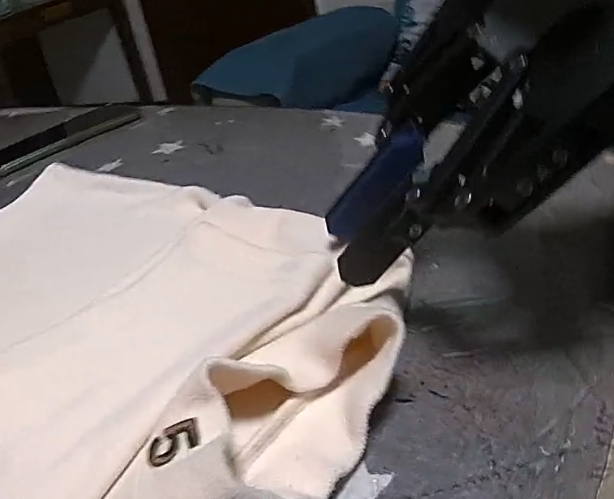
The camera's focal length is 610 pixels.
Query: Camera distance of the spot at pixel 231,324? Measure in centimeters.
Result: 24.3
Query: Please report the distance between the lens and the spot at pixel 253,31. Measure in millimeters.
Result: 2372
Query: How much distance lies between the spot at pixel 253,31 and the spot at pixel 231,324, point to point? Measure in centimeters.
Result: 233.1
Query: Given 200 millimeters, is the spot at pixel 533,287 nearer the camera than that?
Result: nope
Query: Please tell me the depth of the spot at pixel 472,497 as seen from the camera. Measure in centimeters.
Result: 17.7
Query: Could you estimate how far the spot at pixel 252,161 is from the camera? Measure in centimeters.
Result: 44.7
